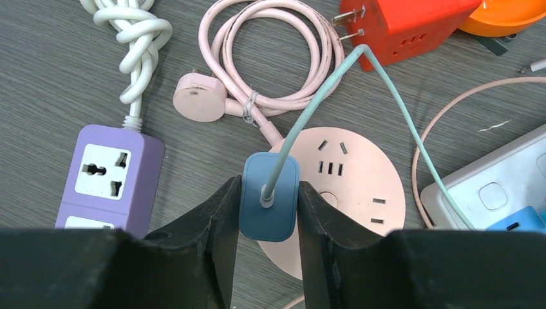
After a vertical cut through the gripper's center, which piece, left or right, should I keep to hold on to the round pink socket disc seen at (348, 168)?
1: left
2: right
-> 2
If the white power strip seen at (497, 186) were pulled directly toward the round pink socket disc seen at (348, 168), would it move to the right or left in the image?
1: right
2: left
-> 2
